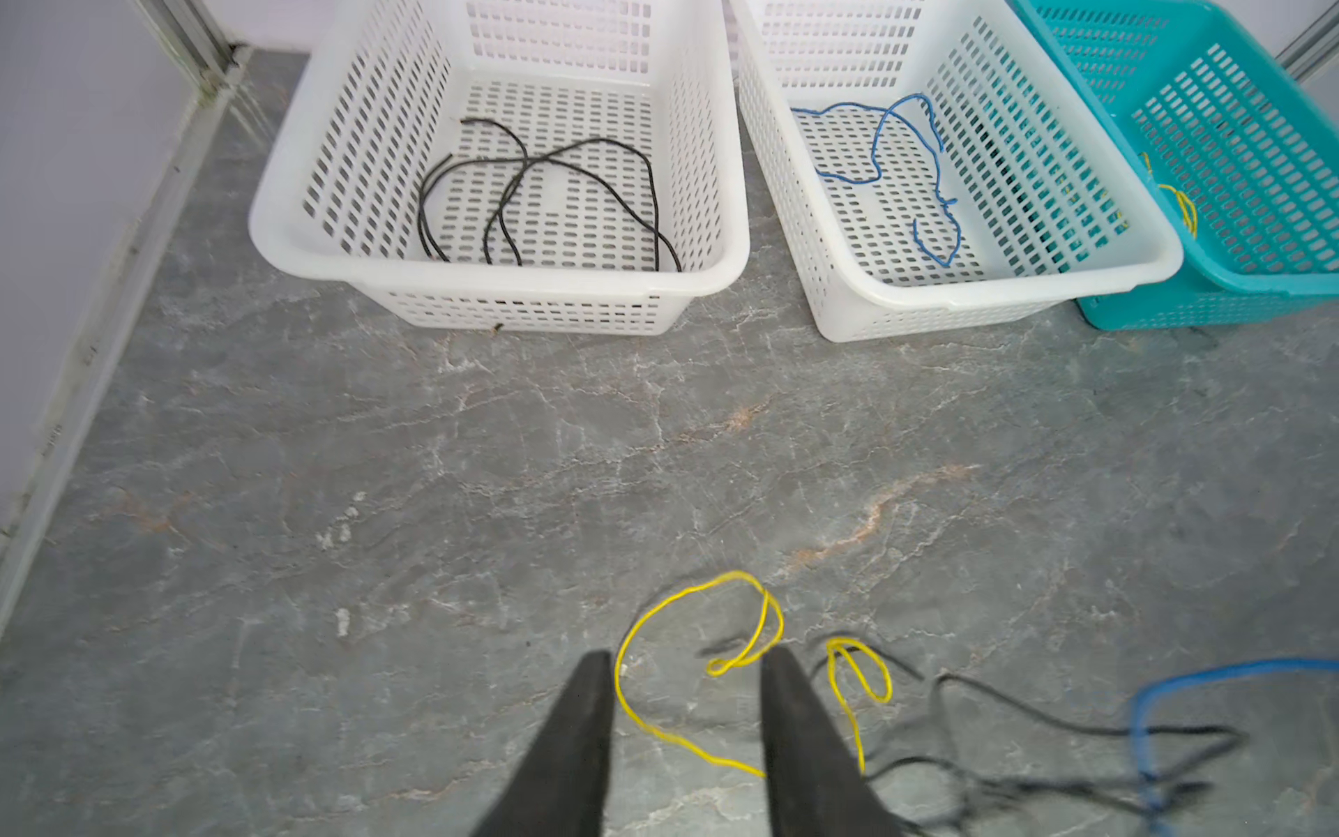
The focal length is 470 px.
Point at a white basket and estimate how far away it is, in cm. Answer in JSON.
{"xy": [574, 71], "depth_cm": 45.7}
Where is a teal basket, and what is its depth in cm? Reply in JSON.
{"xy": [1192, 100], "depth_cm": 50.5}
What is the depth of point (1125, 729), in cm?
29.8
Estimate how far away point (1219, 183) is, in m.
0.49
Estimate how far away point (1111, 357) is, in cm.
42.0
